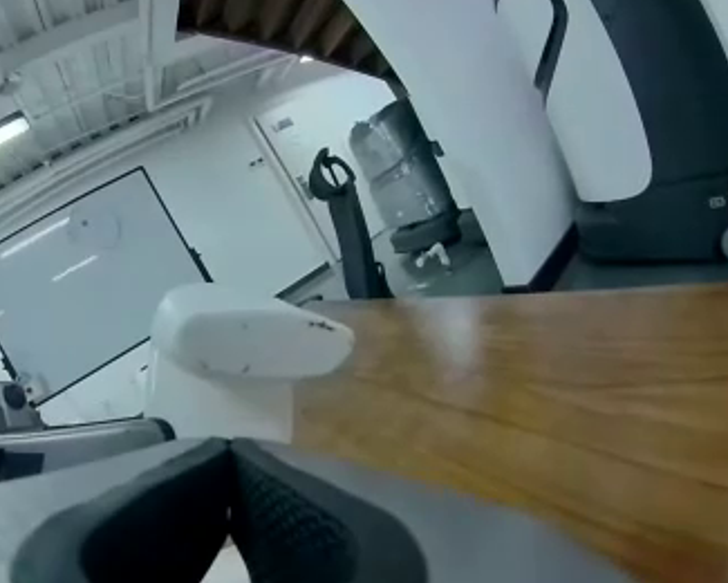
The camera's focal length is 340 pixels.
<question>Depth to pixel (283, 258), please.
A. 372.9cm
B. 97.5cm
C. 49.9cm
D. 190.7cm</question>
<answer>A</answer>
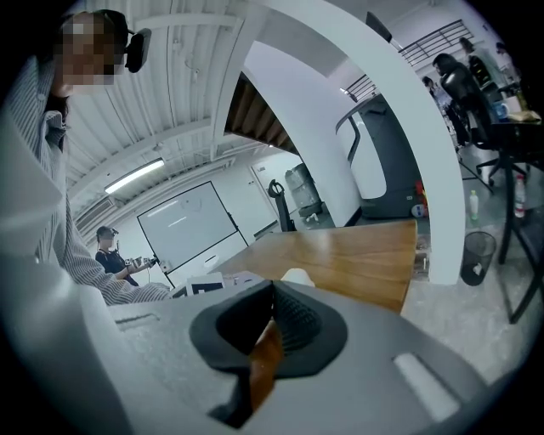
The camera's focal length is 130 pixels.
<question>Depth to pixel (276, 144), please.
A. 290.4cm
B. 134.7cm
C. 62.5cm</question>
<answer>A</answer>
